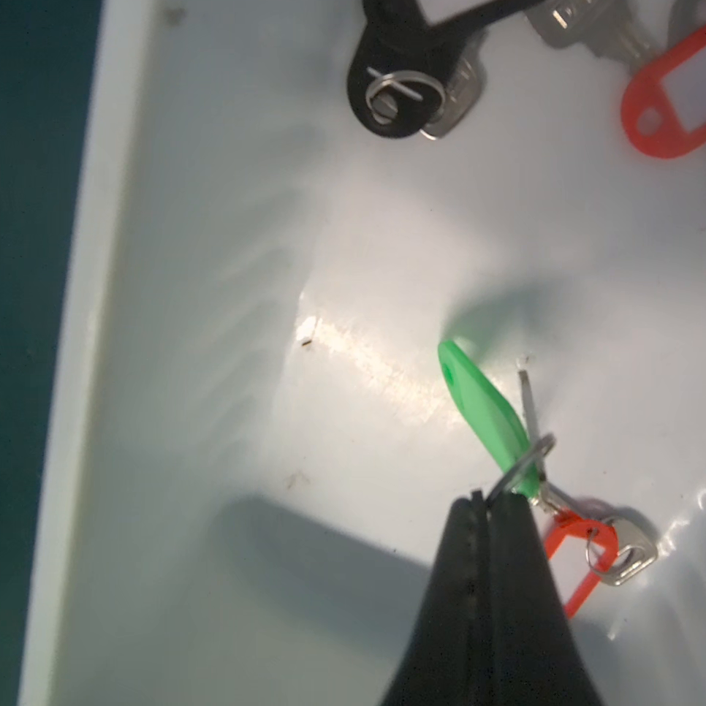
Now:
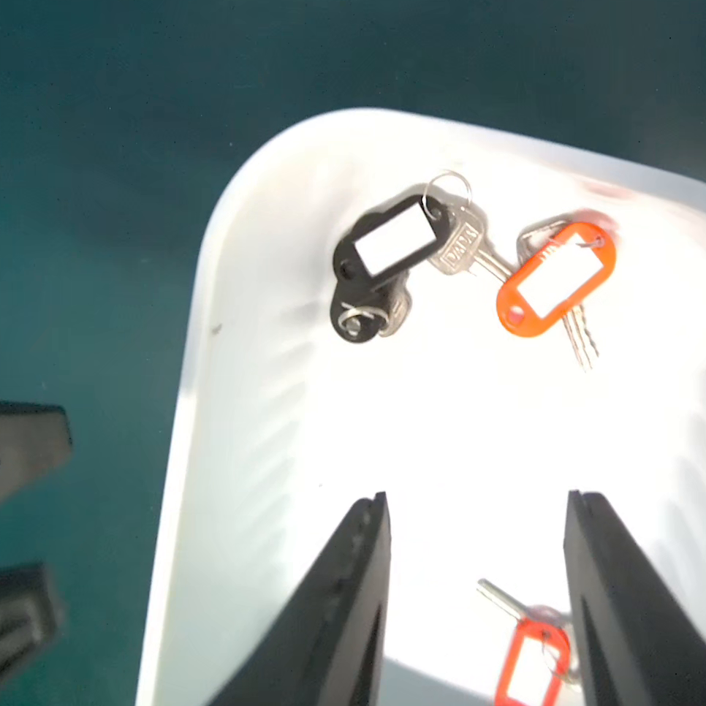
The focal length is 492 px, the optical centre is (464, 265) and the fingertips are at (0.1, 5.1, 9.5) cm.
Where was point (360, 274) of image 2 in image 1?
[408, 18]
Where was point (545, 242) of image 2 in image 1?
out of view
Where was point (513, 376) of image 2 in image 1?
[614, 218]
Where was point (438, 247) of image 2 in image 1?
out of view
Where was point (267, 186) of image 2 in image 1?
out of view
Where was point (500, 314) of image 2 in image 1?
[623, 119]
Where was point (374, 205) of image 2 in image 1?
out of view
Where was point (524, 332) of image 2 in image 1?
[655, 152]
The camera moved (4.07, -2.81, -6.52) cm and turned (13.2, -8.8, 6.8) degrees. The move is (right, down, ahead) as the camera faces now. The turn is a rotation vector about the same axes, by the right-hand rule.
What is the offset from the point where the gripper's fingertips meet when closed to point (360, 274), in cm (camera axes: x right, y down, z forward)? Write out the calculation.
Match in image 1: (408, 18)
Lens distortion: small
With the camera's turn undone = (408, 18) rotated by (-13.2, 8.8, -6.8) degrees = (465, 152)
Disparity in y = 152 - 274 = -122 px
Pixels from centre = 152 - 265 = -113 px
Depth = (focal length * move down - pixels from centre * move ahead) / disparity = (492 * (-2.81) - (-113) * (-6.52)) / (-122) = (-1382.52 - 736.76) / (-122) = -2119.28 / (-122) = 17.4 cm
Right of the camera = (x - centre x) * depth / focal length = (360 - 464) * 17.4 / 492 = -3.7 cm
Down from the camera = (y - centre y) * depth / focal length = (274 - 265) * 17.4 / 492 = 0.3 cm
Offset = (right, down, depth) - fingertips = (-3.7, 0.3, 17.4) - (0.1, 5.1, 9.5) = (-3.8, -4.8, 7.9) cm
Between the fingers? no
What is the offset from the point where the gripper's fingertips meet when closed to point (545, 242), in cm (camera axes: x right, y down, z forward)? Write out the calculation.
Match in image 1: out of view, so can't triangulate
Depth by eye ≈ 17.8 cm
Right of the camera = (x - centre x) * depth / focal length = (545 - 464) * 17.8 / 492 = 2.9 cm
Down from the camera = (y - centre y) * depth / focal length = (242 - 265) * 17.8 / 492 = -0.8 cm
Offset = (right, down, depth) - fingertips = (2.9, -0.8, 17.8) - (0.1, 5.1, 9.5) = (2.8, -5.9, 8.3) cm
Between the fingers? no
